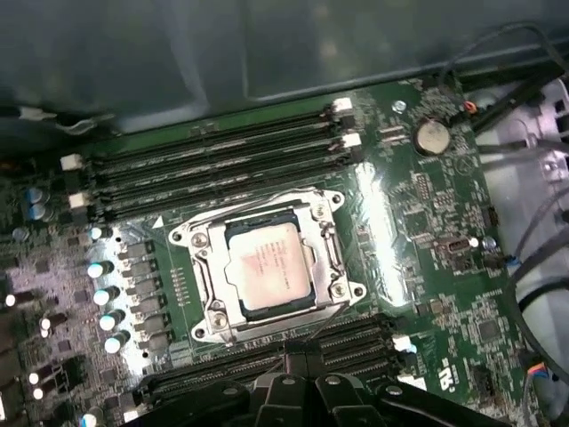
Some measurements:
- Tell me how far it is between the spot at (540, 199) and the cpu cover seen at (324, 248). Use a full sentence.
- Going straight from the spot at (540, 199) to the cpu cover seen at (324, 248) covers 15.8 cm.
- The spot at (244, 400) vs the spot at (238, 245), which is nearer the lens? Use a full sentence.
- Comparing how far the spot at (244, 400) and the spot at (238, 245) are from the camera, the nearer is the spot at (244, 400).
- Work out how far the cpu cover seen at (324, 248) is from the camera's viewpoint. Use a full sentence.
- The depth of the cpu cover seen at (324, 248) is 20.1 cm.
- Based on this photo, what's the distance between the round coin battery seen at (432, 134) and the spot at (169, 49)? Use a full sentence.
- Between the round coin battery seen at (432, 134) and the spot at (169, 49), the distance is 15.5 cm.
